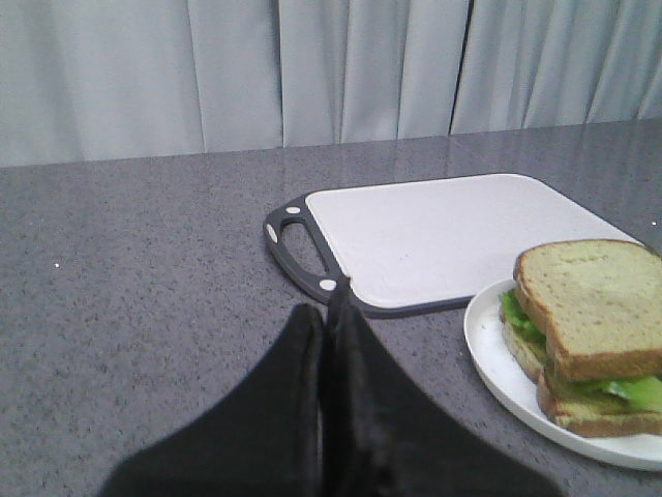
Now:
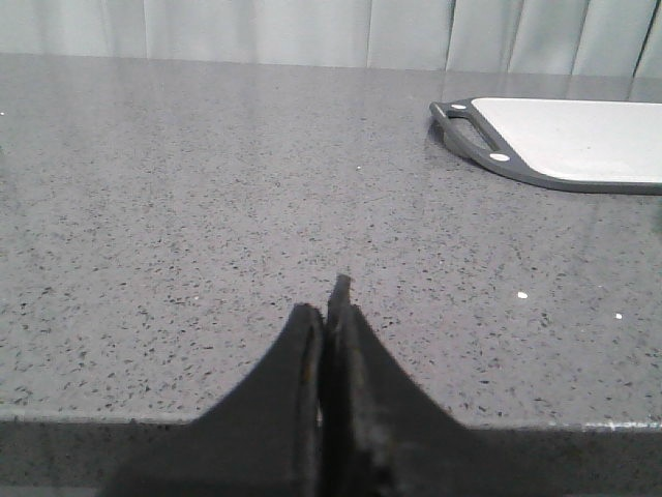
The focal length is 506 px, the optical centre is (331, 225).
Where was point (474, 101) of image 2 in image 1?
[308, 199]
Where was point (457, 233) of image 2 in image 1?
hidden
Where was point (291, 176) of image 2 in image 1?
[118, 354]
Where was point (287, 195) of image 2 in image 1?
[113, 388]
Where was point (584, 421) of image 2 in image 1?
out of view
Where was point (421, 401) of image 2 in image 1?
on the gripper
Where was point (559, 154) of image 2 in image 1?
[381, 270]
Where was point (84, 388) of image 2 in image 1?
out of view
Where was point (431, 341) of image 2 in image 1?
out of view
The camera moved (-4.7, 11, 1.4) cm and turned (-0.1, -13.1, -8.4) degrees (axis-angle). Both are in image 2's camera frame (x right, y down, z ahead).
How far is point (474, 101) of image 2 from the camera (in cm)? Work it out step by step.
Match in image 1: (308, 199)
Lens distortion: small
Without the rotation = (308, 199) rotated by (0.1, 13.1, 8.4) degrees = (429, 203)
Disparity in y = 203 - 101 = 102 px
Pixels from centre = 203 - 225 = -22 px
Depth = (focal length * move down - pixels from centre * move ahead) / disparity = (506 * 11 - (-22) * 1.4) / 102 = (5566 - (-30.8)) / 102 = 5596.8 / 102 = 54.9 cm
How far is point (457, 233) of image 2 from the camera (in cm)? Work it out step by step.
Match in image 1: hidden, so can't triangulate
Depth ≈ 30.7 cm
